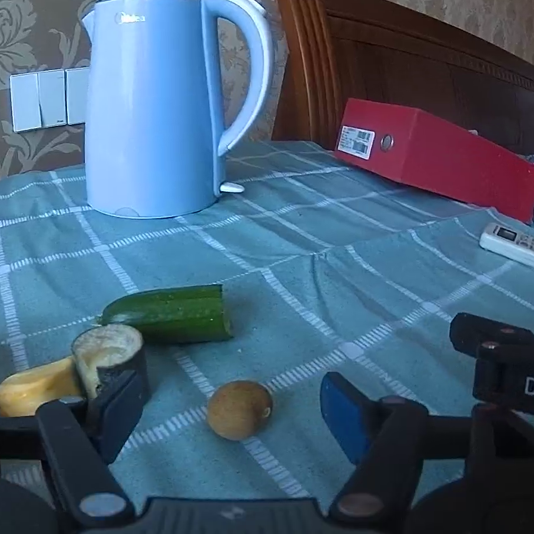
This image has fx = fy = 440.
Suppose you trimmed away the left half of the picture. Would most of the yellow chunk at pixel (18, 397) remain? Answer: No
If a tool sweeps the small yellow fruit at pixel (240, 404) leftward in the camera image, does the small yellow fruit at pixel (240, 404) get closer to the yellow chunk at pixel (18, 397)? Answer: Yes
